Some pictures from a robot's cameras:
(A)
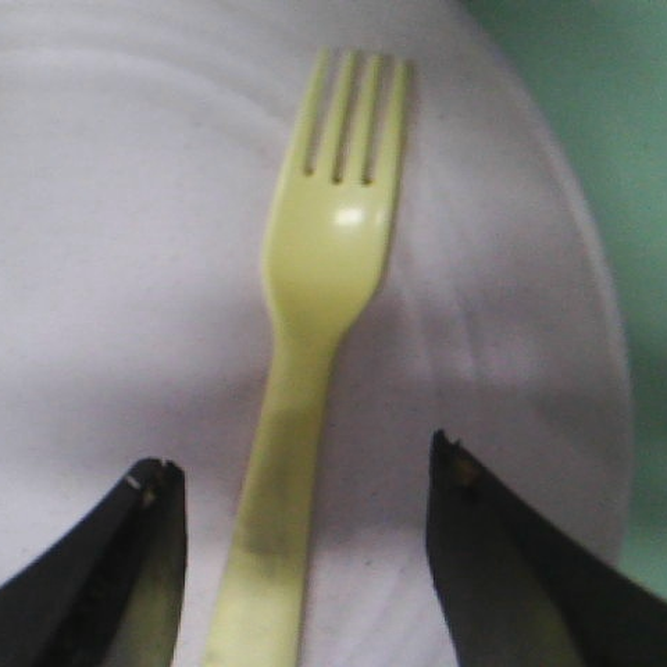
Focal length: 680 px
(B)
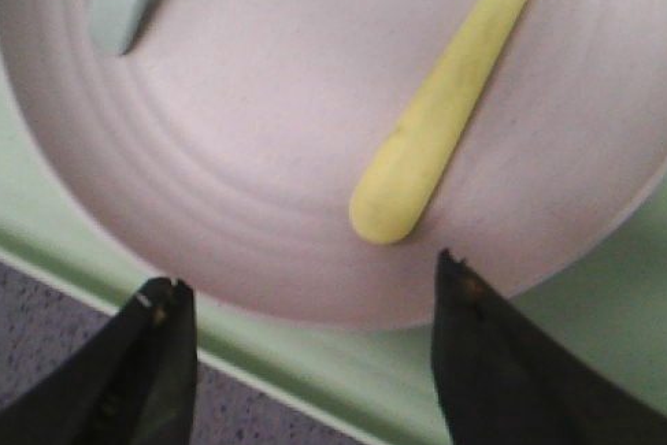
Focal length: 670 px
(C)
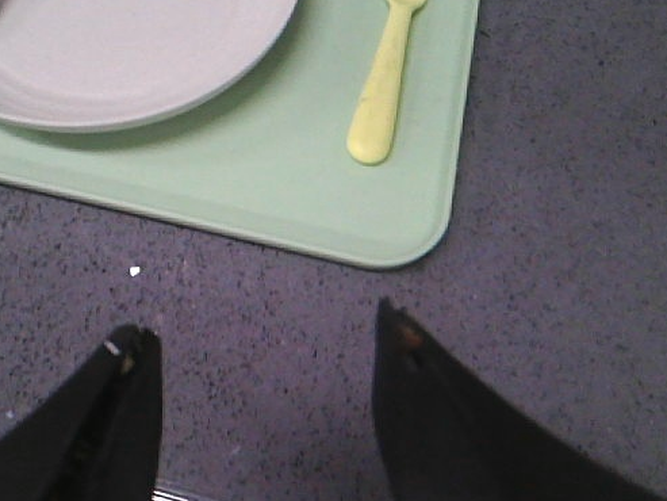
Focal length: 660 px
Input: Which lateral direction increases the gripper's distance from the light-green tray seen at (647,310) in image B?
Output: Left.
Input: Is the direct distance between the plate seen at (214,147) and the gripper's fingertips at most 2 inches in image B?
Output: No.
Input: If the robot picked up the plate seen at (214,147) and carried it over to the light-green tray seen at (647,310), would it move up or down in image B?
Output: Down.
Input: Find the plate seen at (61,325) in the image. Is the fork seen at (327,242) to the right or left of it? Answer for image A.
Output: Right.
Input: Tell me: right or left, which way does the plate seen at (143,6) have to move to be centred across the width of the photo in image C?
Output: Right.
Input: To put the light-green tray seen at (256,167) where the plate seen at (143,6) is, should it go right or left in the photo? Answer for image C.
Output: Left.
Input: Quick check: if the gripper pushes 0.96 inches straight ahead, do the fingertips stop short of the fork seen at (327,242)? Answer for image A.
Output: Yes.
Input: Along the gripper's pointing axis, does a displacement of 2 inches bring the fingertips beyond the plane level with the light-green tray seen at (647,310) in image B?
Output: No.
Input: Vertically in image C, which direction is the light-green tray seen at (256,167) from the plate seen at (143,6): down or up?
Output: Down.
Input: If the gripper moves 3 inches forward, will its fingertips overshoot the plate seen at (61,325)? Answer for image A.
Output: Yes.
